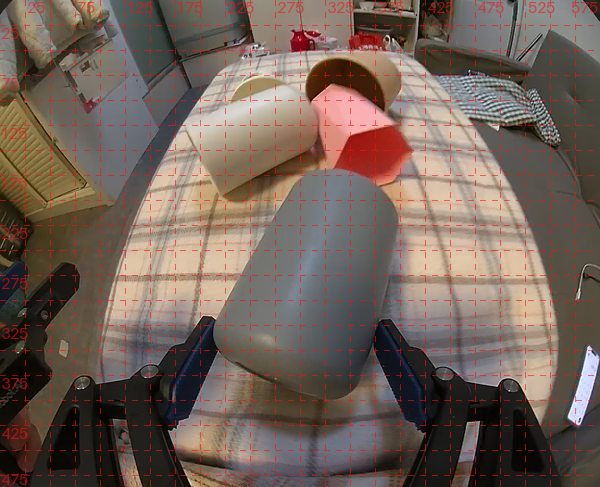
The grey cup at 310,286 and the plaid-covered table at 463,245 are 14.9 cm apart.
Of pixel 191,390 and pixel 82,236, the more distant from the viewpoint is pixel 82,236.
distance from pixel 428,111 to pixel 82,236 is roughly 146.8 cm
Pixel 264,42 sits 139.0 cm from the camera.
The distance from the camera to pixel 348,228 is 10.8 cm.
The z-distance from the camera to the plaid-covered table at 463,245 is 17.2 cm.
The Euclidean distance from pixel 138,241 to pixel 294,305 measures 19.7 cm.
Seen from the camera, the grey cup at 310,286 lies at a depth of 9.3 cm.
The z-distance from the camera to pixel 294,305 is 8.9 cm.
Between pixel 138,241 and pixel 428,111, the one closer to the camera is pixel 138,241.
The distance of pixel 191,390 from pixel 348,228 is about 9.0 cm.
